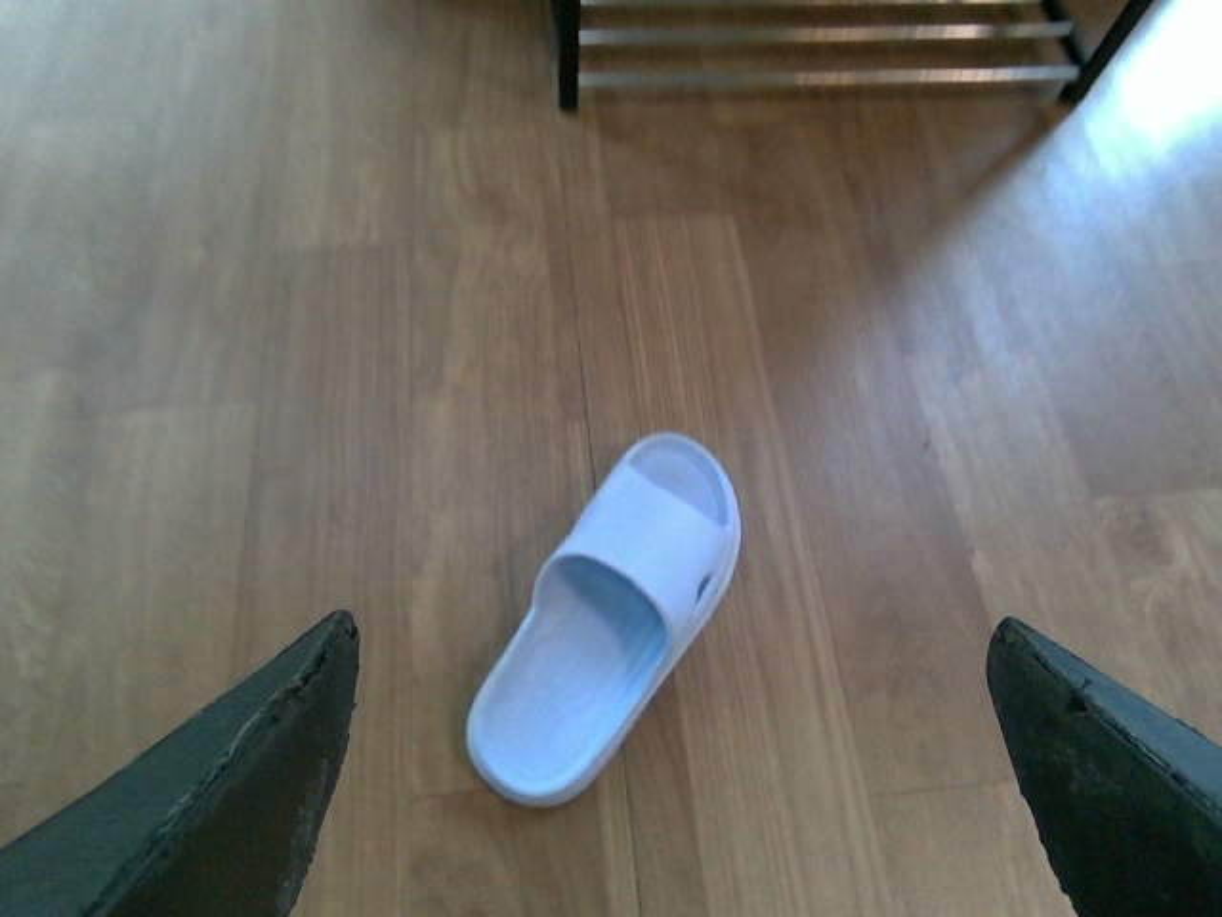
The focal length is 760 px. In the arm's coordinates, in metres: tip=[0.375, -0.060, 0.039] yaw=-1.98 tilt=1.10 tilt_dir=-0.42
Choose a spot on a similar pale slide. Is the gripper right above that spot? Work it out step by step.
Similar pale slide: pixel (631, 587)
Spot straight below the gripper: (592, 884)
Gap right in the image ≈ 0.019 m
Gap up in the image ≈ 0.169 m
Image right, in the arm's axes = (cos(yaw), sin(yaw)) = (cos(-1.98), sin(-1.98)) = (-0.398, -0.917)
Image up, in the arm's axes = (-sin(yaw), cos(yaw)) = (0.917, -0.398)
Move = gap right × image right + gap up × image up = 0.019 × (-0.398, -0.917) + 0.169 × (0.917, -0.398) = (0.147, -0.085) m
New position = tip + move = (0.375, -0.060) + (0.147, -0.085) = (0.522, -0.145) m
Length of the move = √(0.147² + (-0.085)²) = 0.170 m
Lined up (within 0.02 m)? 0.170 ≥ 0.02, so no
